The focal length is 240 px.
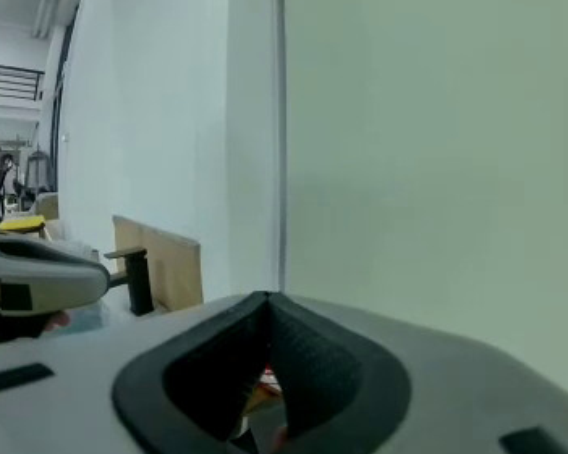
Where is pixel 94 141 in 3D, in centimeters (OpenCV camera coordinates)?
(-101.5, -41.6, 104.1)

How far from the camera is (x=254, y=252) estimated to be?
1.891 feet

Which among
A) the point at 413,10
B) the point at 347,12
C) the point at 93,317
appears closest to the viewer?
the point at 413,10

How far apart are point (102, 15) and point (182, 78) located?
1.392 metres

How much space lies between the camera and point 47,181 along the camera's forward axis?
11.754 feet

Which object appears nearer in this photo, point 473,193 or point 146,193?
point 473,193

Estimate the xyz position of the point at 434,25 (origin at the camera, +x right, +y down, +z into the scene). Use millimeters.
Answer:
(316, -387, 346)

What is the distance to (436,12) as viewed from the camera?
335 millimetres

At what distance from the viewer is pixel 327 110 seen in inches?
19.92

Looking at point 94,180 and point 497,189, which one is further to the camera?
point 94,180

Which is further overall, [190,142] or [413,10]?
[190,142]

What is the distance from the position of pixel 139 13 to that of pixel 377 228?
1213 millimetres

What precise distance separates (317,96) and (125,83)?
83.5 centimetres

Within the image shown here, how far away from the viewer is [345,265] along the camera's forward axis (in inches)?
21.68

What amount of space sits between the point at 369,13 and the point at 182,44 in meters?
0.522

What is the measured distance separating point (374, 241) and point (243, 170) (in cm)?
31.7

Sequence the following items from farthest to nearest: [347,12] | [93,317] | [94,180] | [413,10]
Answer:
[94,180] > [93,317] > [347,12] > [413,10]

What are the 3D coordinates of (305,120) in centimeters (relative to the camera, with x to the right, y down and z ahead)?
(5.2, -25.0, 53.9)

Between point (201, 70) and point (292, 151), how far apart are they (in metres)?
0.295

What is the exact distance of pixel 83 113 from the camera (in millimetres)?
1188

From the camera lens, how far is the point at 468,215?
40.3 centimetres

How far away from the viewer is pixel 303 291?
0.615 m

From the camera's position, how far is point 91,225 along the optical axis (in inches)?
46.14
